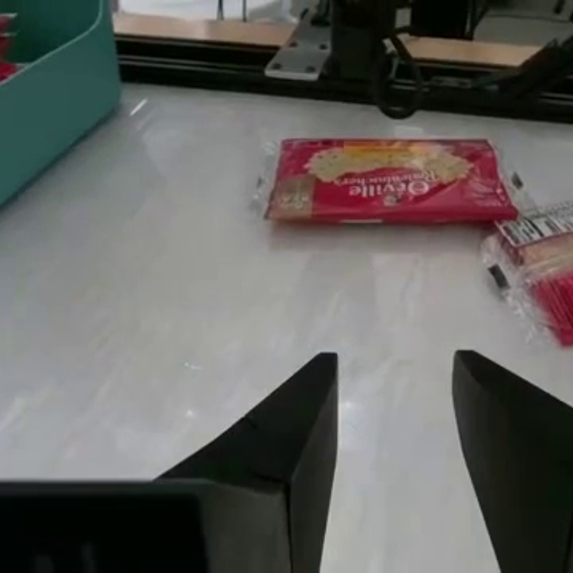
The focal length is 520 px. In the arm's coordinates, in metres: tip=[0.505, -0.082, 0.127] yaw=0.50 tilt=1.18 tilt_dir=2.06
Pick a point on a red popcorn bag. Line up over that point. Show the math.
Red popcorn bag: pixel (346, 180)
Going straight down, the gripper lands: below the picture
Error right in the picture: about -0.009 m
Error up in the picture: about 0.240 m
Picture right, in the arm's axes = (cos(yaw), sin(yaw)) = (cos(0.50), sin(0.50)) = (0.878, 0.479)
Picture up, in the arm's axes = (-sin(yaw), cos(yaw)) = (-0.479, 0.878)
Move = error right * picture right + error up * picture up = -0.009 * (0.878, 0.479) + 0.240 * (-0.479, 0.878) = (-0.123, 0.206) m
Target = tip + move = (0.505, -0.082) + (-0.123, 0.206) = (0.382, 0.124) m
Length of the move = sqrt((-0.123)^2 + 0.206^2) = 0.240 m
Lined up to begin with (within 0.02 m)? 0.240 >= 0.02, so no
